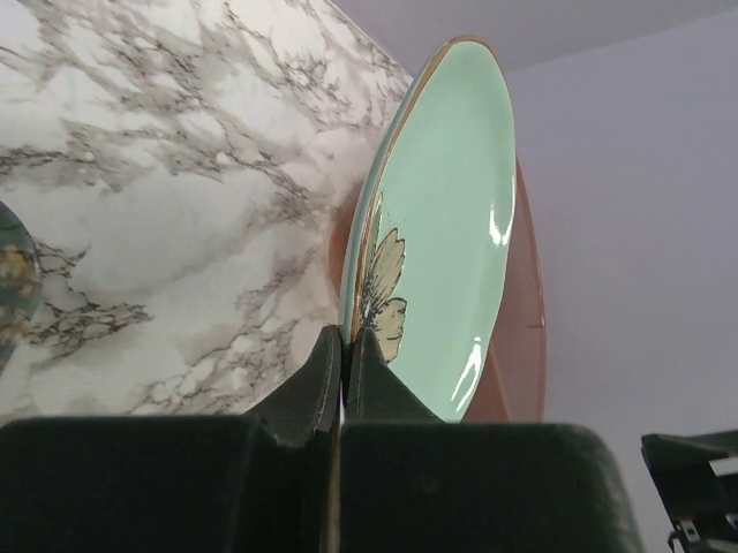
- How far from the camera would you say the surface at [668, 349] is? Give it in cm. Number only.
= 66.2
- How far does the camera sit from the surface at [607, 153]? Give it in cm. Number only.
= 69.3
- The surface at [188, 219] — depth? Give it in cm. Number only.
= 32.0
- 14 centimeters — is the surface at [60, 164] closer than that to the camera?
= No.
